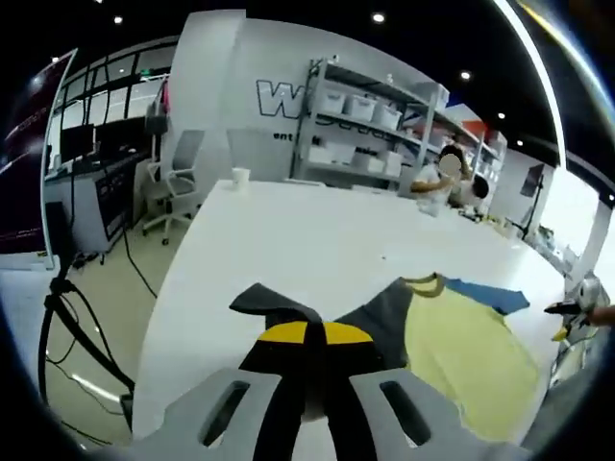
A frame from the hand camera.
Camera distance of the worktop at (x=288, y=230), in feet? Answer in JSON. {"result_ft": 1.7}
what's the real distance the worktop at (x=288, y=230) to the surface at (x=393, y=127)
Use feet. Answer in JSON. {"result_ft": 7.1}
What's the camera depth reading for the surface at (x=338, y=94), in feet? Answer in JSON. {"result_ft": 5.7}
